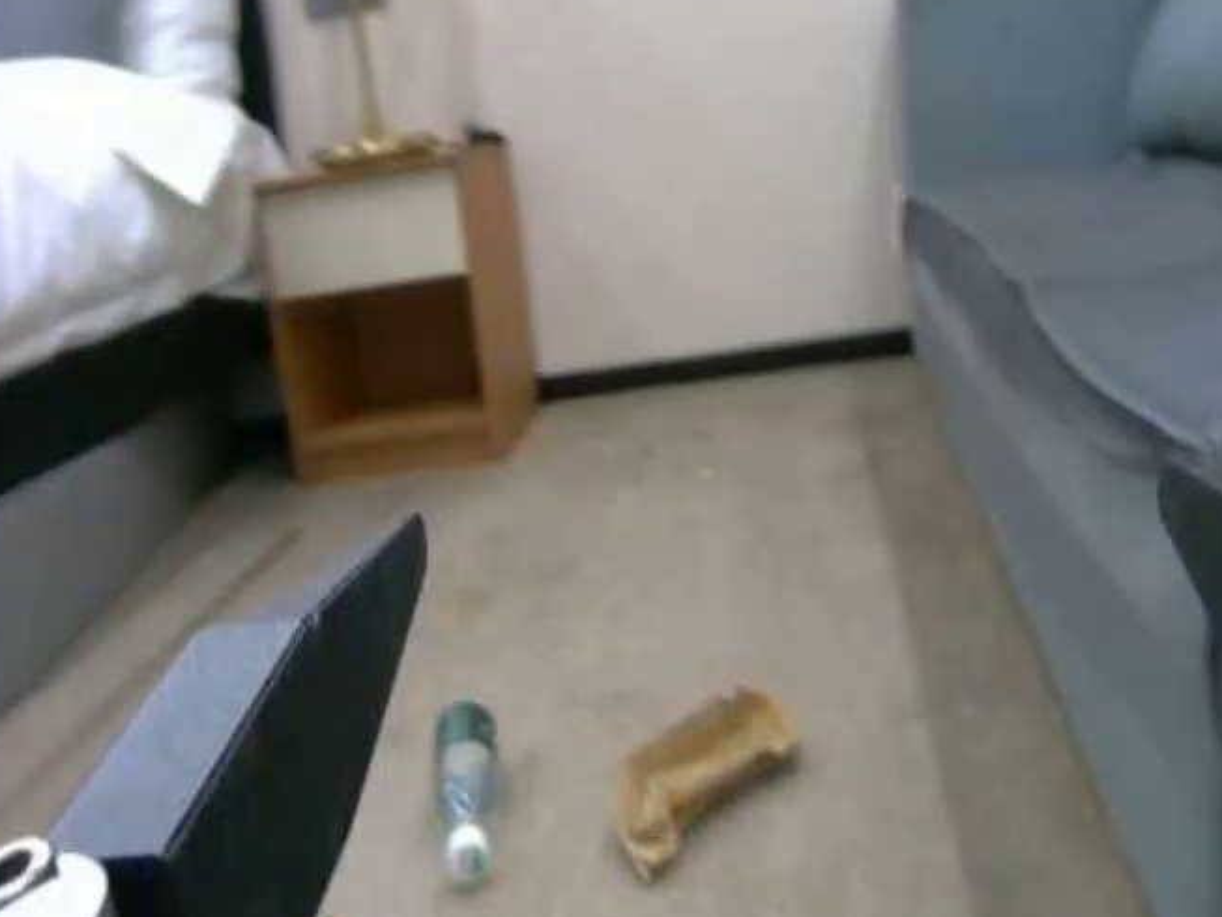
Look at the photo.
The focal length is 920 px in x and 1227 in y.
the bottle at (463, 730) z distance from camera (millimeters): 833
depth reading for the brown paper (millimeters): 809
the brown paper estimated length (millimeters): 169
